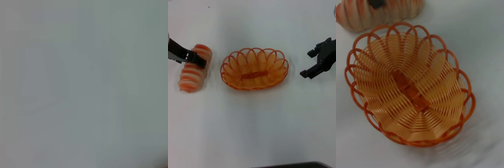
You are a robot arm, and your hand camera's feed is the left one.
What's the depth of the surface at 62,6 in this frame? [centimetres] 26.0 centimetres, roughly.
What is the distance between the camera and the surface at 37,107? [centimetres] Looks like 23.9 centimetres.
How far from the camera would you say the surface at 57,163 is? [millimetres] Close to 230 millimetres.
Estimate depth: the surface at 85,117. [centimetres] Roughly 23.9 centimetres from the viewpoint.
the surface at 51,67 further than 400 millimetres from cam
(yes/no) No.
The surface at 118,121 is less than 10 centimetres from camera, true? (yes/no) No.
